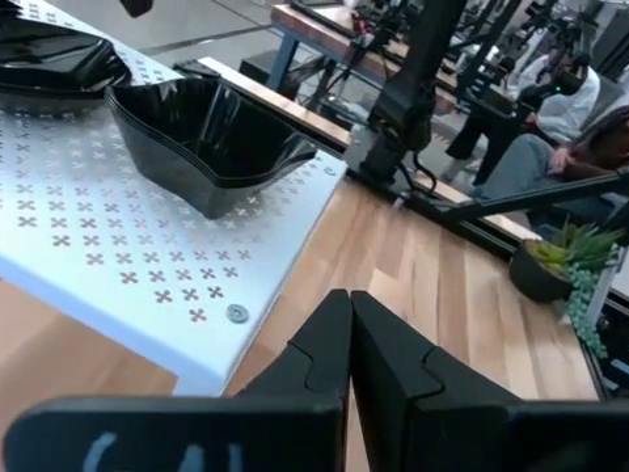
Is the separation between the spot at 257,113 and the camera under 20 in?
yes
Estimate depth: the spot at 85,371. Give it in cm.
about 29.4 cm
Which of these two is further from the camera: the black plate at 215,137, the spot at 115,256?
the black plate at 215,137
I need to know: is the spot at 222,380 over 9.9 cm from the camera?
yes
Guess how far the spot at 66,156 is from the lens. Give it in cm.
about 22.4 cm
